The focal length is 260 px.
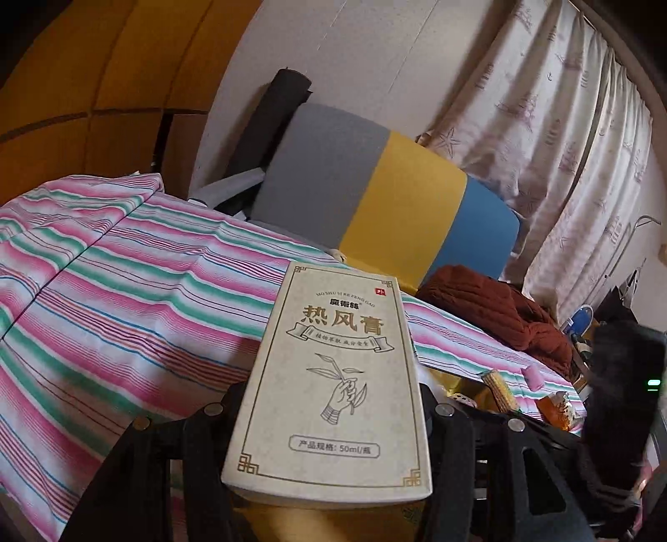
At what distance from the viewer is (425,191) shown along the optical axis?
2.904ft

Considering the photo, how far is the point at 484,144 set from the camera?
862 millimetres

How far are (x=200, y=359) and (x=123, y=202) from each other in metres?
0.35

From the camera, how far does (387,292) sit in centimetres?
10.7

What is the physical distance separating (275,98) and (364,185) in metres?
0.54

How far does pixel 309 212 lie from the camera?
926 mm

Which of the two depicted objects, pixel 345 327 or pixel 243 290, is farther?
pixel 243 290

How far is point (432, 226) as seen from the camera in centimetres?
92.6

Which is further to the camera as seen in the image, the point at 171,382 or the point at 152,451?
the point at 171,382

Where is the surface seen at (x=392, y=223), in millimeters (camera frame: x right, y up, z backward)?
(247, 257, -927)

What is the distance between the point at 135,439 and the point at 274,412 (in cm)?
5.0

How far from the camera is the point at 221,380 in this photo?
20.5 cm

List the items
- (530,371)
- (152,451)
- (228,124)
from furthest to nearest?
(228,124) > (530,371) > (152,451)

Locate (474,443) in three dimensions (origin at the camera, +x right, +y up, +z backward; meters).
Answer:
(0.043, -0.045, -0.056)

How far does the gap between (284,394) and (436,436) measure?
0.163 ft

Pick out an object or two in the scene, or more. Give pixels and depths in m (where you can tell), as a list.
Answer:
- striped tablecloth [124, 284]: 0.230 m
- orange wrapper [557, 410]
- dark red garment [492, 308]: 0.521 m
- corn-like packet [500, 390]: 0.337 m
- cream carton [333, 375]: 0.073 m

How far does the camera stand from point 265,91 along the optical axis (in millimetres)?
925

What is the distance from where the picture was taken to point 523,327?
48.5 centimetres
